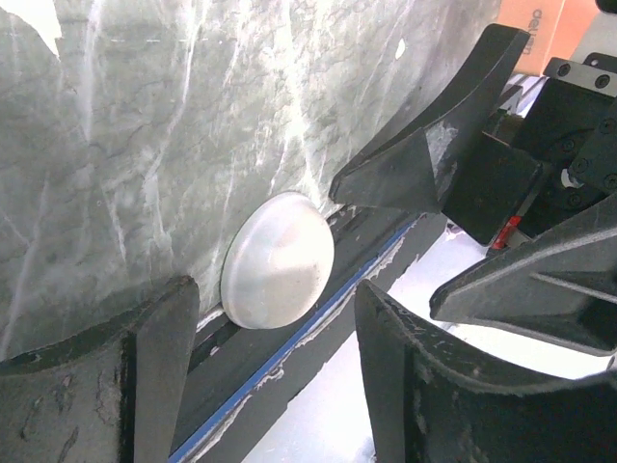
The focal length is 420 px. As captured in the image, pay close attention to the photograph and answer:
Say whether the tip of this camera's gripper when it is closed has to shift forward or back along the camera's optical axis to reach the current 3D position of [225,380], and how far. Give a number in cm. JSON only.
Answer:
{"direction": "forward", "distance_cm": 4.4}

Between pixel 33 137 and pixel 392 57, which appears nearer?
pixel 33 137

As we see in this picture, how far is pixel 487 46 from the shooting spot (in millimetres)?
210

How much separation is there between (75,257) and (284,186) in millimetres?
89

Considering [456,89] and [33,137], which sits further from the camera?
[456,89]

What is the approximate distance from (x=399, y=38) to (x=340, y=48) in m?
0.05

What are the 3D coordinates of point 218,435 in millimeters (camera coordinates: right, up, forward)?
(-43, -97, 195)

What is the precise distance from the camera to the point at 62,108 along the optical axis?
92mm

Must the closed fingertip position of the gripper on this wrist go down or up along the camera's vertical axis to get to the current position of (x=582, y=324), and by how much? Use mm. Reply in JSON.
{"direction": "down", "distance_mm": 18}

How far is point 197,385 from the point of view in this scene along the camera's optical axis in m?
0.17

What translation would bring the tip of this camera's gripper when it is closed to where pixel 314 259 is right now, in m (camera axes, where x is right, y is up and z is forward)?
(0.015, 0.006, 0.032)

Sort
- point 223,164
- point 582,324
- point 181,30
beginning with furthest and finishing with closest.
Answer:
point 582,324
point 223,164
point 181,30

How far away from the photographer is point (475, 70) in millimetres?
209

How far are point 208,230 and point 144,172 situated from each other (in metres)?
0.04

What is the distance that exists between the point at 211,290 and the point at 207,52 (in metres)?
0.09

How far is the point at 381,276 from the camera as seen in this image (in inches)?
12.01

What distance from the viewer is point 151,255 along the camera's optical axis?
0.13 metres

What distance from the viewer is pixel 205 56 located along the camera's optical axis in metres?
0.12

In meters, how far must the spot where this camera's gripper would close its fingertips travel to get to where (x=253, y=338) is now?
0.06

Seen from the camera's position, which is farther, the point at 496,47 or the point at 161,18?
the point at 496,47

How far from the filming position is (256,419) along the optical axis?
22.5 cm

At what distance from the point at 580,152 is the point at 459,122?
0.180ft

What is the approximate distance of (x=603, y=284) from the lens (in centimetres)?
15.6

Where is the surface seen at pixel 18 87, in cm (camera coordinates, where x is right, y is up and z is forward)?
(-6.1, 3.0, 8.4)

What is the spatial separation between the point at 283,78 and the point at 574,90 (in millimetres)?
143

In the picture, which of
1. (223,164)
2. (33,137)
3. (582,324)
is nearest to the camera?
(33,137)

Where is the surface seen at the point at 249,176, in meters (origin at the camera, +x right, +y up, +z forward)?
(-0.022, 0.021, 0.155)
